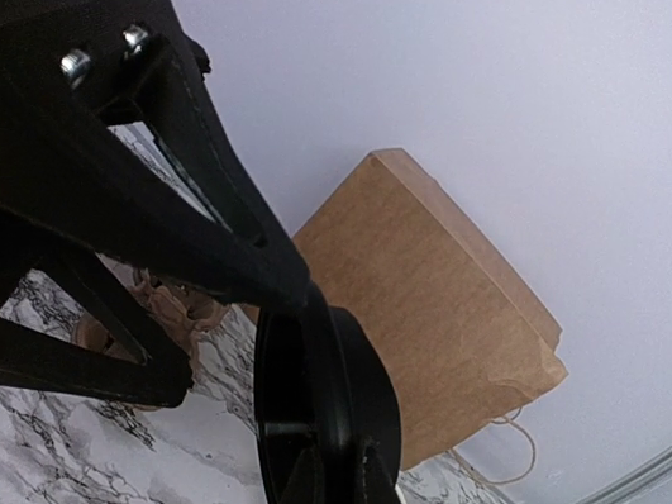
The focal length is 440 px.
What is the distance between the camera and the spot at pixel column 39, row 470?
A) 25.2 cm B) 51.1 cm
A
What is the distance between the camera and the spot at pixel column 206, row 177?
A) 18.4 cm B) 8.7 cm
B
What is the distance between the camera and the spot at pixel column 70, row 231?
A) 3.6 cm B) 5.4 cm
B
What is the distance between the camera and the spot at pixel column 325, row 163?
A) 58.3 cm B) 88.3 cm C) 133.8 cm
A
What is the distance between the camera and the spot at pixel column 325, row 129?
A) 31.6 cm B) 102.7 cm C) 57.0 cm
C
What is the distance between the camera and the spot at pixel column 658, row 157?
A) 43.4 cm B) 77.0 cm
A
